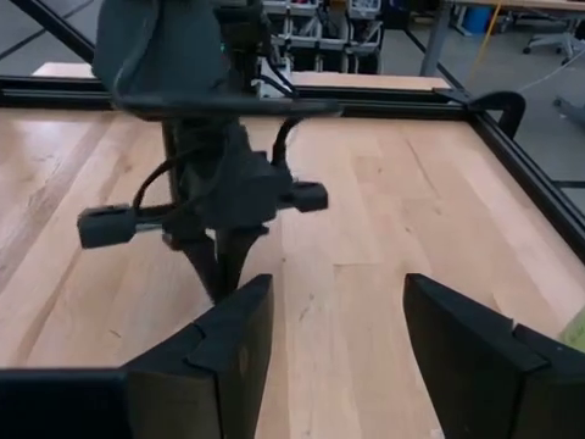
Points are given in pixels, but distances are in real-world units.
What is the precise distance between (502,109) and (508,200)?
21.8 centimetres

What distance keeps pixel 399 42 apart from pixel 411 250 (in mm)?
3706

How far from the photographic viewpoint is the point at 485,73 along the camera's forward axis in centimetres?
319.6

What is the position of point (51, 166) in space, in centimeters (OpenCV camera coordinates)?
(-28.4, -6.3, 46.7)

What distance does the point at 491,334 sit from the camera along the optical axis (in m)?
0.07

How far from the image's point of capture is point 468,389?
2.85 inches

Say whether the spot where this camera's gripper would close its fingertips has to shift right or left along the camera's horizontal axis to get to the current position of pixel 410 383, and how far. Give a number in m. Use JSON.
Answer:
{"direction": "right", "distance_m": 0.072}

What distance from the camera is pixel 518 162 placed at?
0.49m

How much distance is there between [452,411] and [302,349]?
0.23 meters

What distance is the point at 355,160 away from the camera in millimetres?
509

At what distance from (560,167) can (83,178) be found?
2426 mm

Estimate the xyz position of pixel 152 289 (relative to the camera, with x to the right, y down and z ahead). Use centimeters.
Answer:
(-11.8, 5.9, 33.4)

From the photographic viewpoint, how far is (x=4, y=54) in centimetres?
268.2

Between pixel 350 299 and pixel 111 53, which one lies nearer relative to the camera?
pixel 111 53

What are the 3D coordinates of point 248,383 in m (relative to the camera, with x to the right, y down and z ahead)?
(-0.009, 0.032, 0.076)

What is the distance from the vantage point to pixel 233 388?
0.07 m

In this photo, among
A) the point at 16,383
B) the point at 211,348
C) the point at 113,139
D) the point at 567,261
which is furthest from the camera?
the point at 113,139

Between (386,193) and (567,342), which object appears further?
(386,193)

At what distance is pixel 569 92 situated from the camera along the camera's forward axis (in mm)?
2999

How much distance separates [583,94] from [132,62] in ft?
12.25

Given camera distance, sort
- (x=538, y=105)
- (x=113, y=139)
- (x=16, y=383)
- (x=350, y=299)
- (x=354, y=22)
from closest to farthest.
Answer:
(x=16, y=383) < (x=350, y=299) < (x=113, y=139) < (x=354, y=22) < (x=538, y=105)

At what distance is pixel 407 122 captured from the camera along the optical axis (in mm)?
599

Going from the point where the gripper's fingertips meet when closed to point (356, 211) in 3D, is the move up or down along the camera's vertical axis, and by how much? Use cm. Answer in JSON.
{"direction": "up", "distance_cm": 2.8}

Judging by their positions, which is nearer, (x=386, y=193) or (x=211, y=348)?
(x=211, y=348)

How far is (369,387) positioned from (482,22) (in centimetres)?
455.6

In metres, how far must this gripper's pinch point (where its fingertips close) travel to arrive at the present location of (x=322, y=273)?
0.25

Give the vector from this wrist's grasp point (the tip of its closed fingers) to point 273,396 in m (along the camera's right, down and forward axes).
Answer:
(-0.026, 0.103, 0.160)
